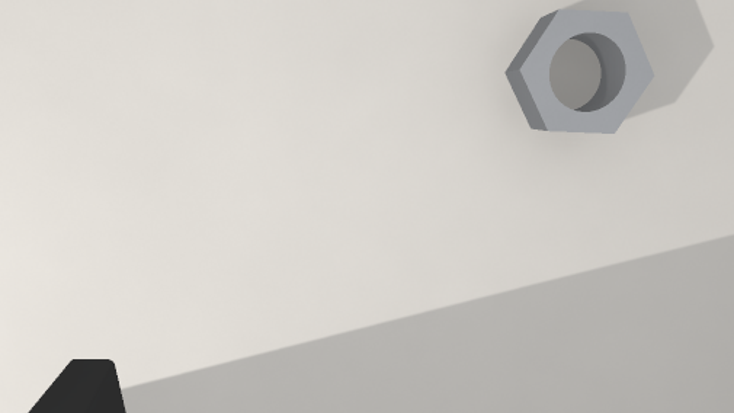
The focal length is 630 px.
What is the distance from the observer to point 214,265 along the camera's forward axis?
193 mm

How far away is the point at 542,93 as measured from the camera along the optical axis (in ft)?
0.56

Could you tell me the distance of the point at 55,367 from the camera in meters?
0.20

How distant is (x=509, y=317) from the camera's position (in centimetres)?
19.8

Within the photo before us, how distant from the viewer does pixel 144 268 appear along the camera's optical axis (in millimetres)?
193

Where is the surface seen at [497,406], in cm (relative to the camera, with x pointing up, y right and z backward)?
(-6.5, 4.3, -20.3)

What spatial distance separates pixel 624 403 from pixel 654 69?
10.7 centimetres

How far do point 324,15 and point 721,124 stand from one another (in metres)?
0.12

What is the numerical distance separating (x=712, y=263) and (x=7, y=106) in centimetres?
22.0

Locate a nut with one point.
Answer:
(614, 61)

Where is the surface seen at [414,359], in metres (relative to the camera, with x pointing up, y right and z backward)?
(-0.049, 0.015, -0.200)

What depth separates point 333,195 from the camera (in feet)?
0.62

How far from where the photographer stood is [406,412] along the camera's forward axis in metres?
0.20

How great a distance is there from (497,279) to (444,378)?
3.7 cm

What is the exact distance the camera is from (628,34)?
168 mm

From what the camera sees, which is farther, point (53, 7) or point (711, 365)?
point (711, 365)
